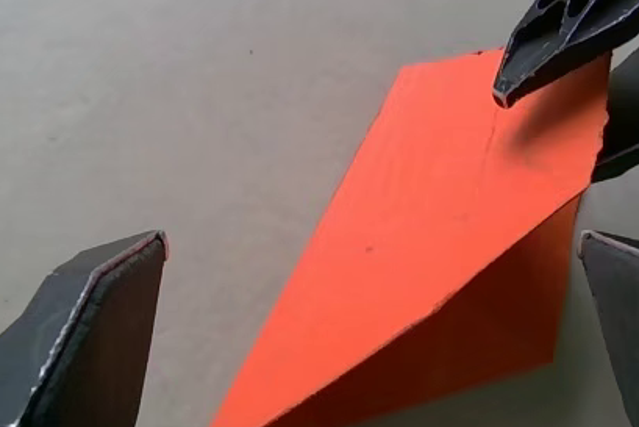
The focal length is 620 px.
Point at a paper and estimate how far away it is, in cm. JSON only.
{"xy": [469, 197], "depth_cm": 14.8}
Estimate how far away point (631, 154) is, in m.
0.147
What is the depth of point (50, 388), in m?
0.062
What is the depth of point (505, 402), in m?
0.159
